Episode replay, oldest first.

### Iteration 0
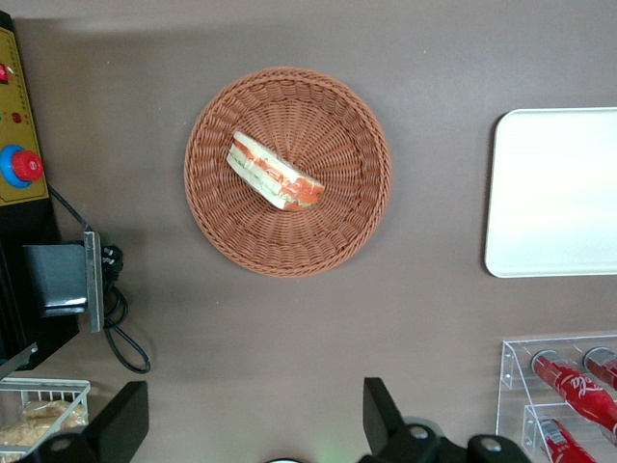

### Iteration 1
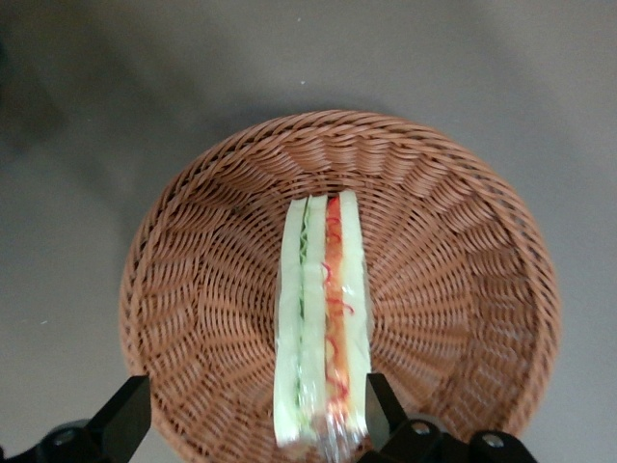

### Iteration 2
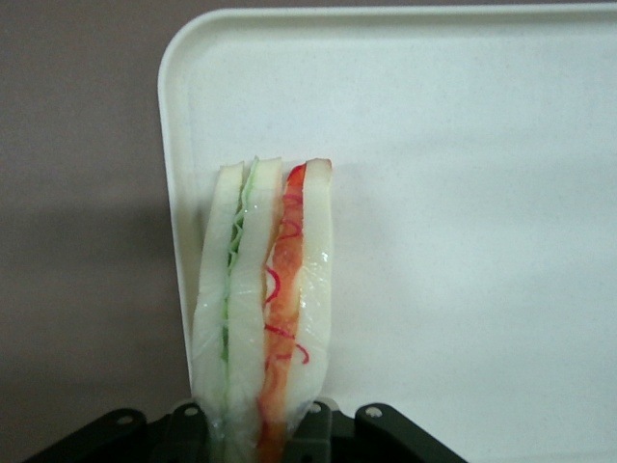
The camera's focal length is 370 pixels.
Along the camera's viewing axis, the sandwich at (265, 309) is 12 cm out.
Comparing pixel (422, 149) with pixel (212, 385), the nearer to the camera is pixel (212, 385).
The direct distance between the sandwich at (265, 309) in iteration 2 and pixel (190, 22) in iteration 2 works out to 13 cm.
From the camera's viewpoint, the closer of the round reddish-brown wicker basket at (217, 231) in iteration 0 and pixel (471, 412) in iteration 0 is the round reddish-brown wicker basket at (217, 231) in iteration 0.
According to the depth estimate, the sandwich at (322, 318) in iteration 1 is 22 cm from the camera.
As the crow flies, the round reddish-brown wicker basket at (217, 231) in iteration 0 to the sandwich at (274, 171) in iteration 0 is 13 cm.
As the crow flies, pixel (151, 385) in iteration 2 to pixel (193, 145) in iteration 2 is 13 cm.
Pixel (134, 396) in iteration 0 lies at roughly 13 cm from the camera.
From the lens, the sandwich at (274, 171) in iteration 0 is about 53 cm away.
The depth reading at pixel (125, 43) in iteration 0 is 54 cm.
